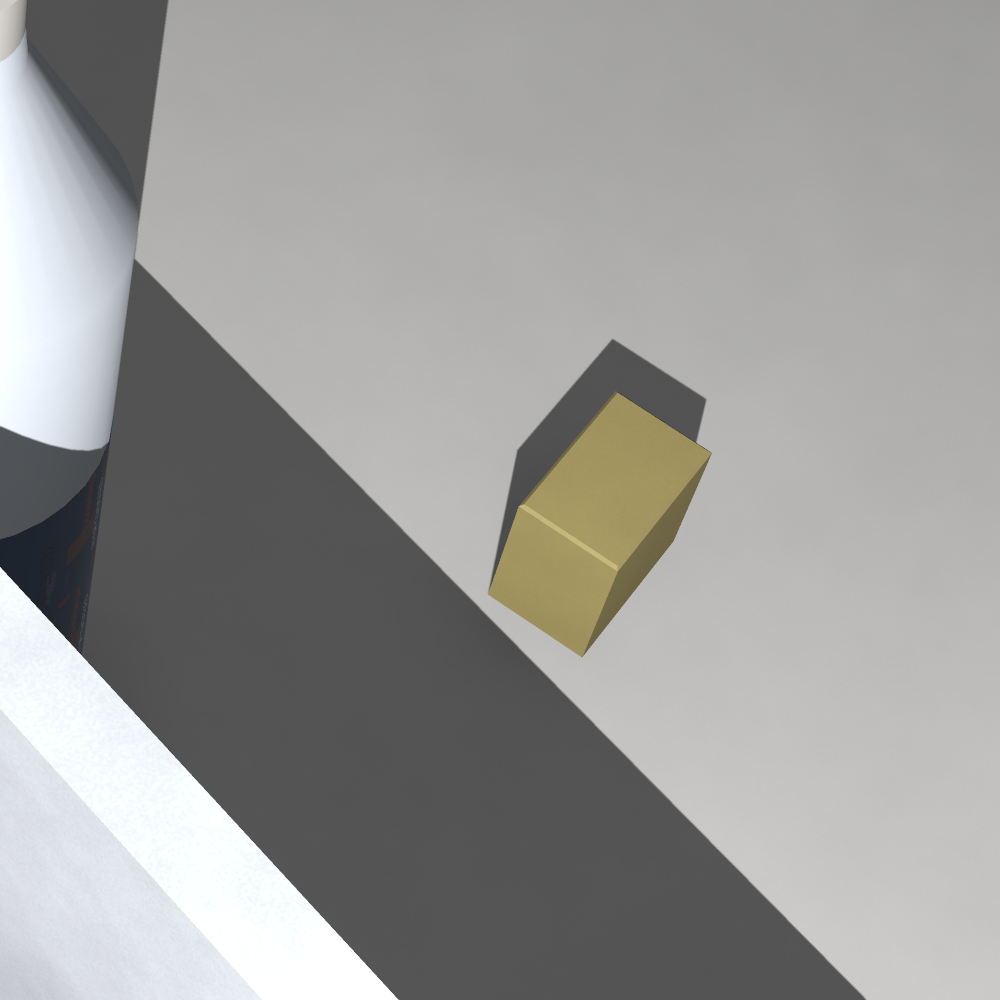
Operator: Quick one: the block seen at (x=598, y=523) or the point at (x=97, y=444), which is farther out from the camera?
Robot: The block seen at (x=598, y=523)
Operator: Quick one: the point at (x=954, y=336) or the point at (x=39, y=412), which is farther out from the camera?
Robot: The point at (x=954, y=336)
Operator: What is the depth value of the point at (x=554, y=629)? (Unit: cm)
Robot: 90.0 cm
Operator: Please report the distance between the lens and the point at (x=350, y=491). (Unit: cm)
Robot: 92.1 cm
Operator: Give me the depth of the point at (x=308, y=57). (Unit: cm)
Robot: 101.9 cm
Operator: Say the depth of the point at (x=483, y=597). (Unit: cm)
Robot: 90.8 cm
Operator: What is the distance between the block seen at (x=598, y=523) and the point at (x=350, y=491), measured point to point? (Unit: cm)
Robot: 9.5 cm
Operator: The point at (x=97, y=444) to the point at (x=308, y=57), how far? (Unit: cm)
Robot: 34.1 cm
